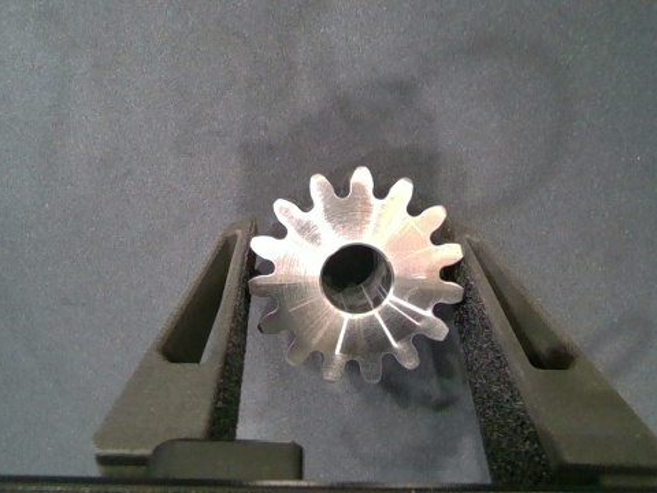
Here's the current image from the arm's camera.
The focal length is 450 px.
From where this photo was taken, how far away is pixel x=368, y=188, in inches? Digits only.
4.0
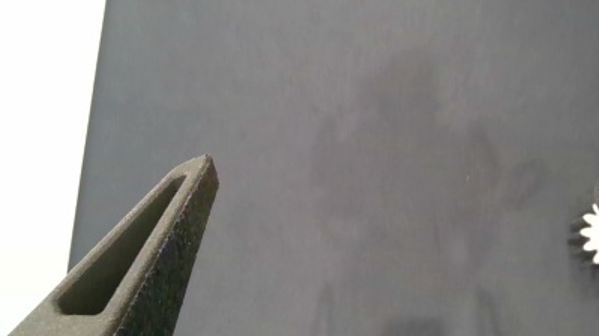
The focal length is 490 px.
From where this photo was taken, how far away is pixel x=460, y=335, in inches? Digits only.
12.5
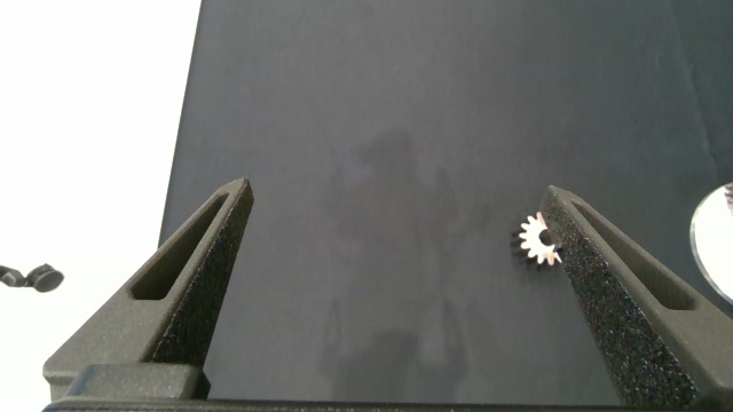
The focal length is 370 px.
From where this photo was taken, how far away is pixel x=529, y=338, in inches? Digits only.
13.6
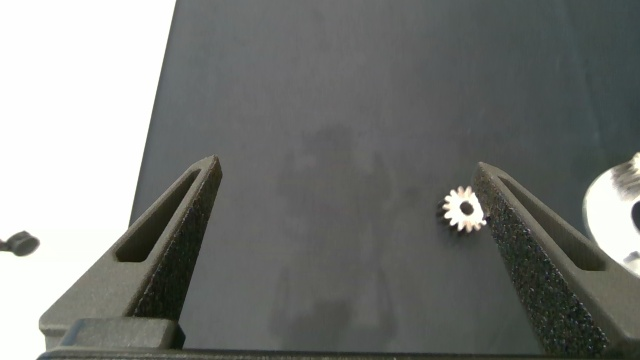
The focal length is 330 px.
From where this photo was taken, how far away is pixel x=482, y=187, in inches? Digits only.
4.7
